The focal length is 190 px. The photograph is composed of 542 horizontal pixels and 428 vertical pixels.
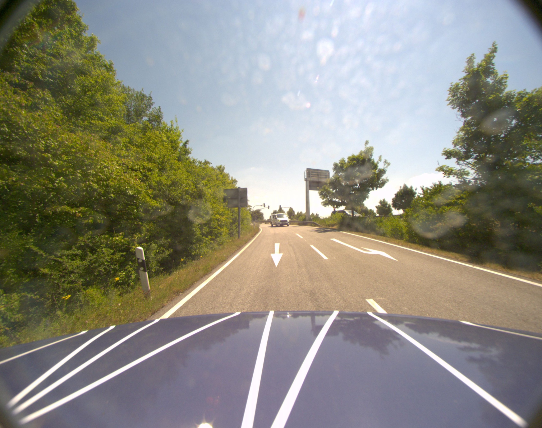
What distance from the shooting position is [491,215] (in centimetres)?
592

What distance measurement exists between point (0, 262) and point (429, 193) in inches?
554

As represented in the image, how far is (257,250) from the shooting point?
9386 mm

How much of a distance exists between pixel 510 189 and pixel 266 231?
17.5 metres

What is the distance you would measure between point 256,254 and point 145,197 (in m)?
4.74

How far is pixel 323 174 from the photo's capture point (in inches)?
1225

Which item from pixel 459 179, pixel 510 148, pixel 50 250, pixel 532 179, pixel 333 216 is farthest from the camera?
pixel 333 216

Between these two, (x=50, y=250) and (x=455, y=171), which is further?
(x=455, y=171)

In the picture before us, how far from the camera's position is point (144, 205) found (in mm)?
5177

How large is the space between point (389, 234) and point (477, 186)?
491 centimetres

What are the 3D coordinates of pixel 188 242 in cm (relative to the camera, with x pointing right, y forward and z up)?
(-298, 676, -93)

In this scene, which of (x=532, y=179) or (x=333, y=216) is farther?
(x=333, y=216)

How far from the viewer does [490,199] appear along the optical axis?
21.2 ft

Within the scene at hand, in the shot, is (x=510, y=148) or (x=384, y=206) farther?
(x=384, y=206)

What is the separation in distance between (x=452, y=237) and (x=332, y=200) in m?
12.6

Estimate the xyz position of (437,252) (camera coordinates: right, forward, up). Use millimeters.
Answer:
(6696, 7700, -1482)

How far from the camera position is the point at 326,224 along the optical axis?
20.3 metres

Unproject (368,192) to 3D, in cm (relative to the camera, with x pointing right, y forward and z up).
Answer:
(828, 1630, 200)

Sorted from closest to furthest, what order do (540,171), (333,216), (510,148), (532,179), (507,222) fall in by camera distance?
1. (540,171)
2. (532,179)
3. (507,222)
4. (510,148)
5. (333,216)

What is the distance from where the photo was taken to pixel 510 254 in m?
5.95

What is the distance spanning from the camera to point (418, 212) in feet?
30.7

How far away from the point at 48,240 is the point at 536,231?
11871 mm

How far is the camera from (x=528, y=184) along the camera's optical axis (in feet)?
19.3
